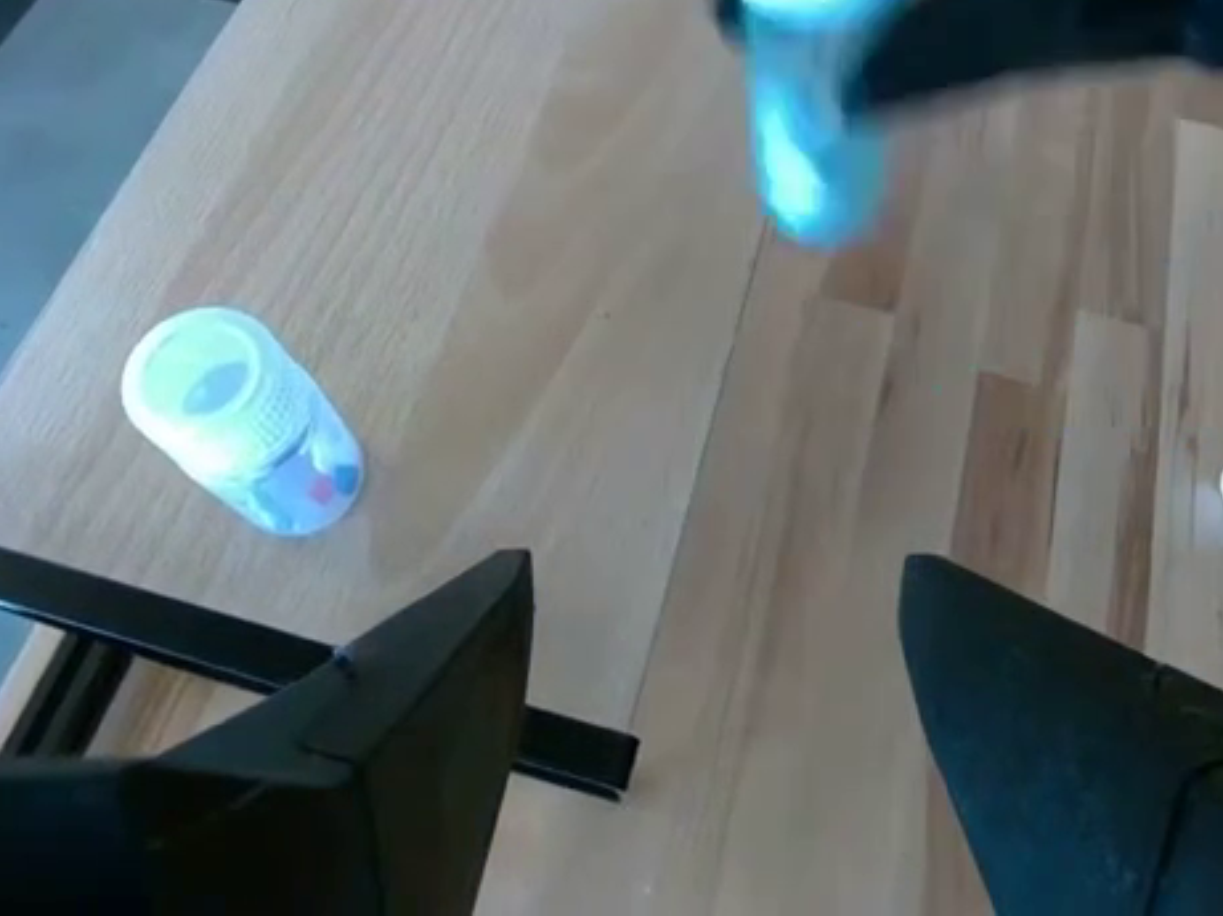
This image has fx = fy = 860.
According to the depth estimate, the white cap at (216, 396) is 17 centimeters from the camera.
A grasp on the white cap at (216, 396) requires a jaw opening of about 3 centimeters.
